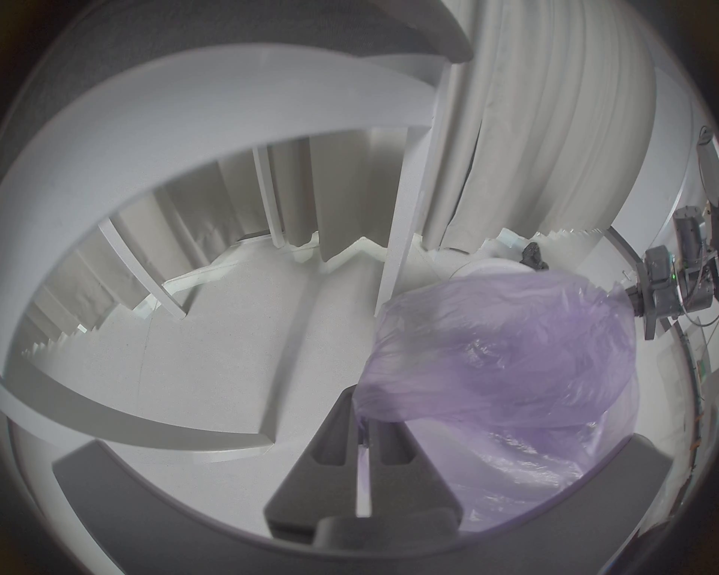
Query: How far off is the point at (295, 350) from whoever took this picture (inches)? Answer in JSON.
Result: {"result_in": 14.4}
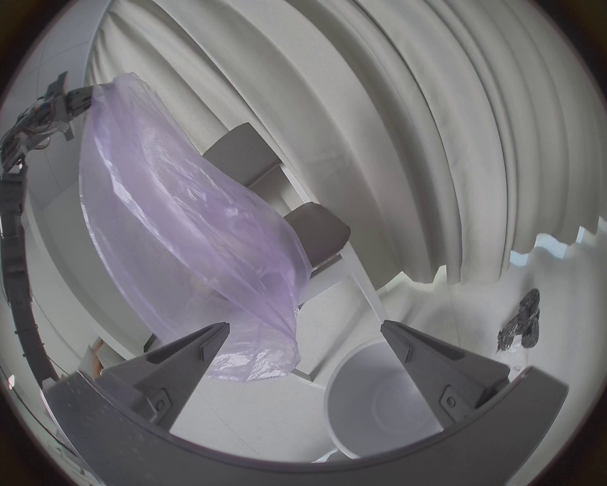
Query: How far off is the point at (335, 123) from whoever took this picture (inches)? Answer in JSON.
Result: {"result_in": 14.1}
